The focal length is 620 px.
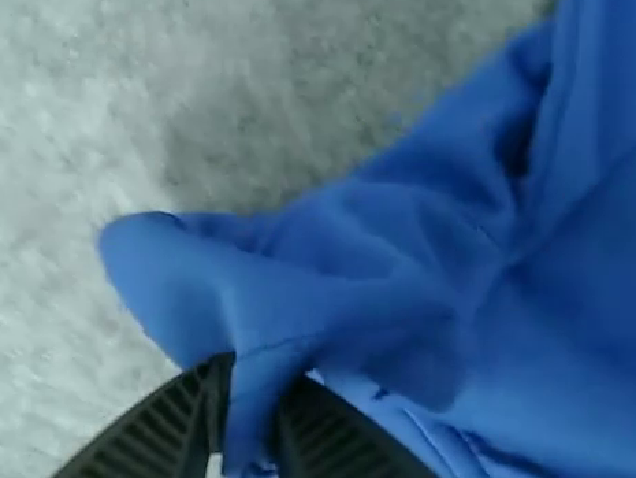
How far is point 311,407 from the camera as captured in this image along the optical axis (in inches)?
4.54

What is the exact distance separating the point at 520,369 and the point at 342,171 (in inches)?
2.92

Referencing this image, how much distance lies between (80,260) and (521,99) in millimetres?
150

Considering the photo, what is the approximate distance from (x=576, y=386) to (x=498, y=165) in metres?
0.058

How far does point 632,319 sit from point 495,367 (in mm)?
34

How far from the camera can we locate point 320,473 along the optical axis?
3.80 inches

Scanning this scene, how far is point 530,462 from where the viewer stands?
0.533ft

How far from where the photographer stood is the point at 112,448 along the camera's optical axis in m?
0.097

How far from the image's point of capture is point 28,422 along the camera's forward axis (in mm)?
222

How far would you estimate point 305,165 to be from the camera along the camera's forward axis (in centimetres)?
19.0

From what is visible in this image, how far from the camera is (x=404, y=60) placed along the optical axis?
180 mm

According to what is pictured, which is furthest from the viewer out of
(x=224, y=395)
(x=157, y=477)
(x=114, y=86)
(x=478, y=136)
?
(x=114, y=86)

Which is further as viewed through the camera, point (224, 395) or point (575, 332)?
point (575, 332)

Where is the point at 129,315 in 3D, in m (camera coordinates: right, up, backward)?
(-0.065, -0.026, -0.208)

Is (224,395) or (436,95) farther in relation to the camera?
(436,95)

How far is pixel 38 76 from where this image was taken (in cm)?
21.2

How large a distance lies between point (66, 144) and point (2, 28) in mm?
48

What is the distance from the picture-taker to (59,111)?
0.691 ft

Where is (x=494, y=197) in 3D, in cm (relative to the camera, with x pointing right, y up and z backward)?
(4.3, 1.0, -15.5)

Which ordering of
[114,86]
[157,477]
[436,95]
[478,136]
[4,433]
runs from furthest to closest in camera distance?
1. [4,433]
2. [114,86]
3. [436,95]
4. [478,136]
5. [157,477]

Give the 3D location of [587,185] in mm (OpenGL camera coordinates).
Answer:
(65, 13, -154)

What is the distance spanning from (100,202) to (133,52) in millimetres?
51

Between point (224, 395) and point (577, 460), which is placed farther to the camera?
point (577, 460)
